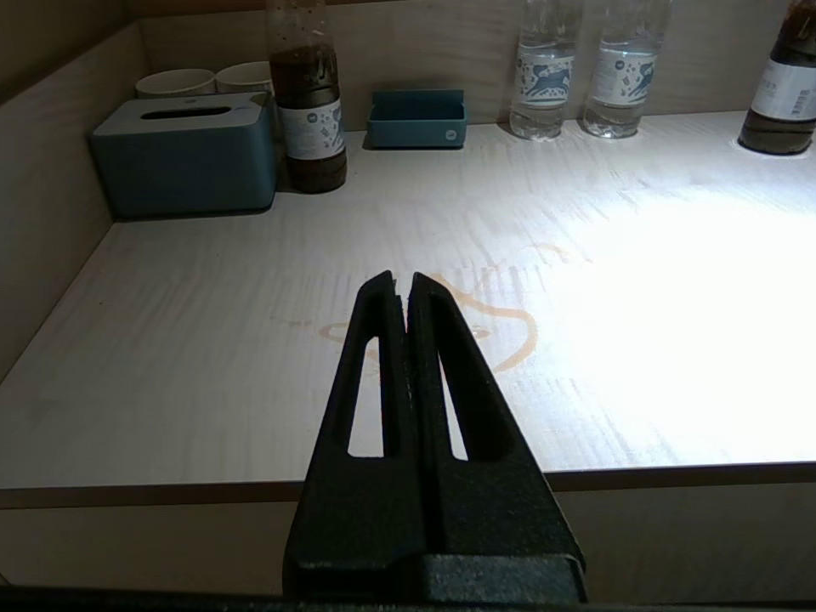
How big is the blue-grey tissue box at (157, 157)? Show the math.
Real size ≈ 16.8 cm
Edge pixels: (95, 162), (273, 150)
Size in pixels = sqrt((273 - 95)^2 + (162 - 150)^2) = 178 px
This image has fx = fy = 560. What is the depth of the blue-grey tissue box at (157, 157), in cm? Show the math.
Depth = focal length * real size / size in pixels = 560 * 16.8 / 178 = 52.9 cm
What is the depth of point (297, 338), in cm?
40.9
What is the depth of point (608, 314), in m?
0.408
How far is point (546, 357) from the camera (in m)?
0.376
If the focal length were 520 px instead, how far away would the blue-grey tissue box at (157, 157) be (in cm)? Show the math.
Depth = focal length * real size / size in pixels = 520 * 16.8 / 178 = 49.1 cm
